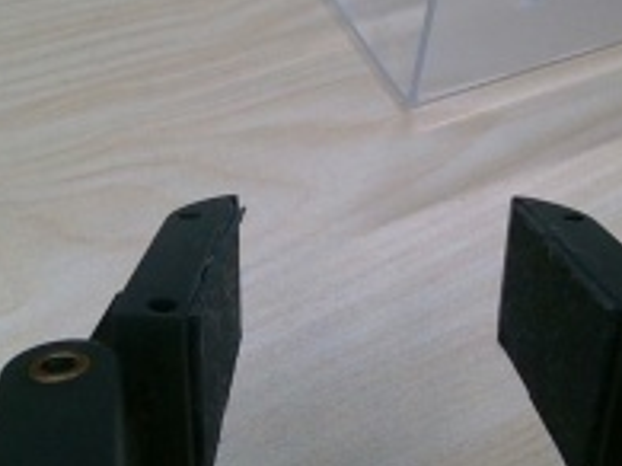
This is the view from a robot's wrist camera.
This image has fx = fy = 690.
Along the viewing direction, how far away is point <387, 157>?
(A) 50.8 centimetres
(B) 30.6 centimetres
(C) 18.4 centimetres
(C) 18.4 centimetres

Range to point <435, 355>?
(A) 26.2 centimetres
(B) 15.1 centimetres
(B) 15.1 centimetres

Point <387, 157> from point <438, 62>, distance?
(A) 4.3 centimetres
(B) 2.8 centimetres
(B) 2.8 centimetres

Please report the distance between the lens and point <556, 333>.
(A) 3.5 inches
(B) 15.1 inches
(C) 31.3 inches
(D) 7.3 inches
(A) 3.5 inches

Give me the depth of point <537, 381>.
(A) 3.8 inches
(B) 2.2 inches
(A) 3.8 inches

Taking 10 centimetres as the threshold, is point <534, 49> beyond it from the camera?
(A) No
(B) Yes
(B) Yes

